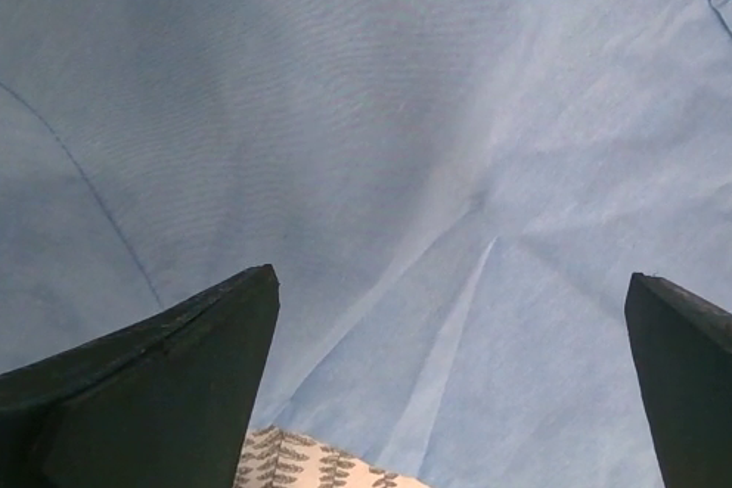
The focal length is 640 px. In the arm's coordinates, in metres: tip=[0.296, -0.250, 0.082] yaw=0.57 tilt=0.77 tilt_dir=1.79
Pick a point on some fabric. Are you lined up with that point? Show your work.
Fabric: pixel (397, 72)
Spot straight below the gripper: (386, 234)
Error right in the picture: about 0.005 m
Error up in the picture: about 0.054 m
Picture right, in the arm's axes = (cos(yaw), sin(yaw)) = (cos(0.57), sin(0.57)) = (0.842, 0.540)
Picture up, in the arm's axes = (-sin(yaw), cos(yaw)) = (-0.540, 0.842)
Move = error right * picture right + error up * picture up = 0.005 * (0.842, 0.540) + 0.054 * (-0.540, 0.842) = (-0.025, 0.048) m
New position = tip + move = (0.296, -0.250) + (-0.025, 0.048) = (0.271, -0.202) m
Distance to move = sqrt((-0.025)^2 + 0.048^2) = 0.054 m
Lined up (within 0.02 m)? 0.054 >= 0.02, so no
